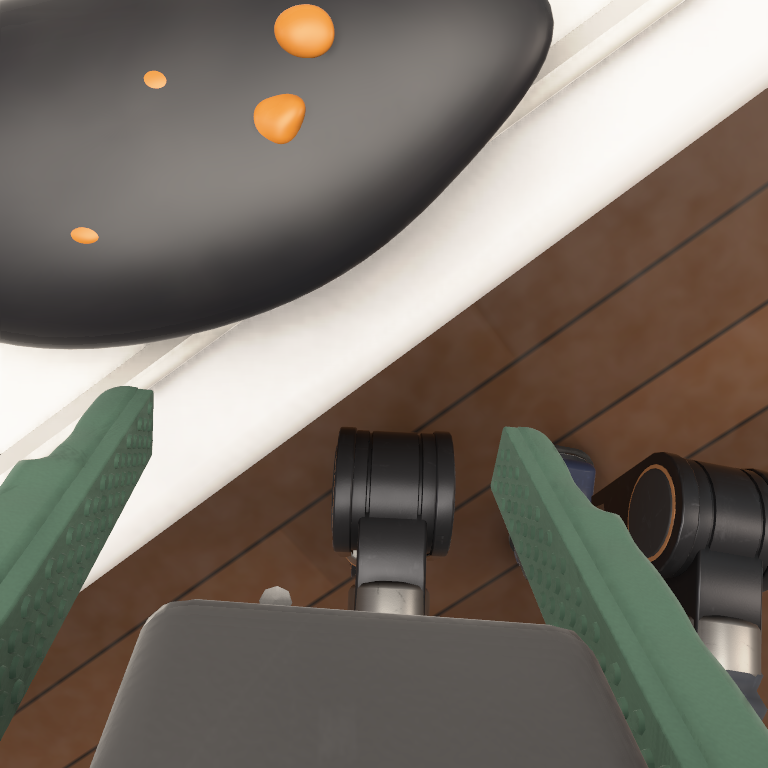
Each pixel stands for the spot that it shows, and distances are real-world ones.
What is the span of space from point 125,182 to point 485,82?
0.083 meters

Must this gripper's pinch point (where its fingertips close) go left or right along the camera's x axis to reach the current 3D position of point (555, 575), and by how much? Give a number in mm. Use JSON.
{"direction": "right", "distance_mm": 43}

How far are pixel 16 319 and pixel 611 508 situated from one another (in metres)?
0.660

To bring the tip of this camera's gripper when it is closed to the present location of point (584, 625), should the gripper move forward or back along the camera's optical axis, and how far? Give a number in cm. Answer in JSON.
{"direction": "back", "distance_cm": 5.7}

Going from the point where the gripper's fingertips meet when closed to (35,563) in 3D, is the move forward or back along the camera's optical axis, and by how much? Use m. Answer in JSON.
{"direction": "back", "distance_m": 0.069}

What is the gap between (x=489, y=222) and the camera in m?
0.210

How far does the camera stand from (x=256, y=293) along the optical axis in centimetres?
17.2

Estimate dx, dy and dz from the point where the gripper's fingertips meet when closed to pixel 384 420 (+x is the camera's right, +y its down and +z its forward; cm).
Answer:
(1.4, 4.0, 86.7)

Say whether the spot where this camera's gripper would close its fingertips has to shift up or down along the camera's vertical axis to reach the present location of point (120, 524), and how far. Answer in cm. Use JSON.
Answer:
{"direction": "down", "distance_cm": 3.5}

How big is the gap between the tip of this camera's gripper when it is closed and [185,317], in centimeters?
4.7

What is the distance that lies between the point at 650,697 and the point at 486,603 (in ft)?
3.628

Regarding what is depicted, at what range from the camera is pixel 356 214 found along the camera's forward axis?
16.3 cm

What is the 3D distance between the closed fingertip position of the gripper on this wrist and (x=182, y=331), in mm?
48

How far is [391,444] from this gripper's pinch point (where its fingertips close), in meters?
0.455

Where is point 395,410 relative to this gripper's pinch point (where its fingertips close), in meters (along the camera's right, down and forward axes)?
(0.030, 0.025, 0.861)

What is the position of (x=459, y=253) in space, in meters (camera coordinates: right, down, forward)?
(0.023, -0.039, 0.213)

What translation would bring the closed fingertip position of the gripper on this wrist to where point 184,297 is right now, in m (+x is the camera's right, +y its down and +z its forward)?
(-0.035, -0.034, 0.003)

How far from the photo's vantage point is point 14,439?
0.725ft

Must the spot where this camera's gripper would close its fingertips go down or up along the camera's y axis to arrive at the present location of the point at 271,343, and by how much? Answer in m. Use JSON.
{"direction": "up", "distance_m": 0.026}

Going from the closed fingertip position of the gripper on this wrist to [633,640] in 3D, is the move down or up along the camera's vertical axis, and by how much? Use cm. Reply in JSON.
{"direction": "down", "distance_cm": 2.3}
